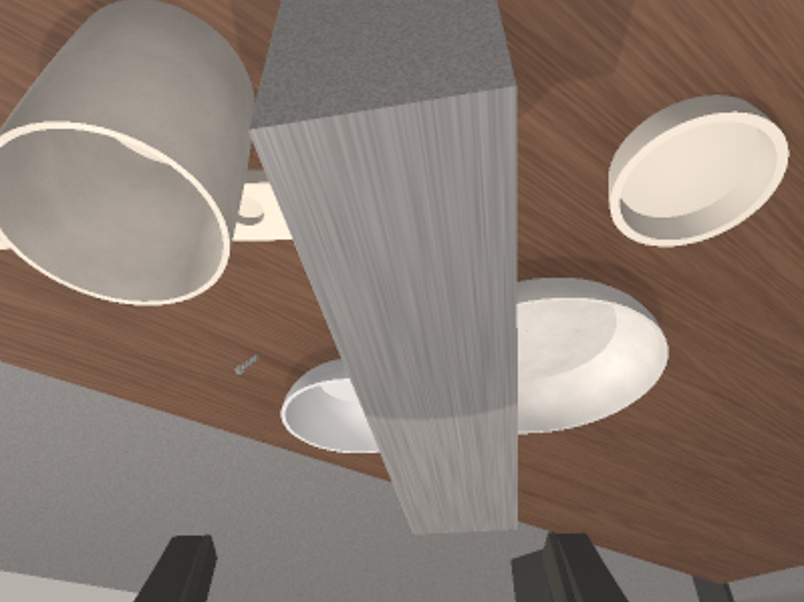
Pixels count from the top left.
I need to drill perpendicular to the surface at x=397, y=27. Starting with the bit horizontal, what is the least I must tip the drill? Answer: 0°.
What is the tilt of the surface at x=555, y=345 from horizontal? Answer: 0°.
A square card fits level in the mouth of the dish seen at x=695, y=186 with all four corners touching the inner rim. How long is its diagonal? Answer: 7.0 cm.
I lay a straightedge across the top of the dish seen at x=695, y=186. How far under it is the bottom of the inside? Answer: 1.6 cm.
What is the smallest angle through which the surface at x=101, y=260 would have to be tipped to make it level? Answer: 90°.
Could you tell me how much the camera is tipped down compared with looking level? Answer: 41°.
